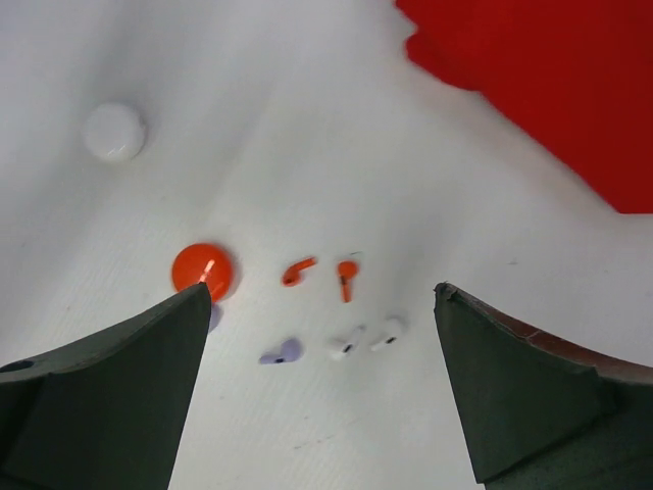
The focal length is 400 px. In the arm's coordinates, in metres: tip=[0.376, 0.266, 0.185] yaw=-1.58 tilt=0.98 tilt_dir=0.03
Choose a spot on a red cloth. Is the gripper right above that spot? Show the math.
Red cloth: at (563, 65)
Where the gripper would land: (334, 285)
Offset right in the image ≈ 0.156 m
Offset up in the image ≈ 0.147 m
Image right, in the arm's axes = (cos(yaw), sin(yaw)) = (cos(-1.58), sin(-1.58)) = (-0.009, -1.000)
Image up, in the arm's axes = (-sin(yaw), cos(yaw)) = (1.000, -0.009)
Move = offset right * image right + offset up * image up = 0.156 * (-0.009, -1.000) + 0.147 * (1.000, -0.009) = (0.146, -0.157) m
New position = tip + move = (0.376, 0.266) + (0.146, -0.157) = (0.522, 0.109) m
Distance to move = sqrt(0.146^2 + (-0.157)^2) = 0.214 m
Lined up (within 0.02 m)? 0.214 >= 0.02, so no
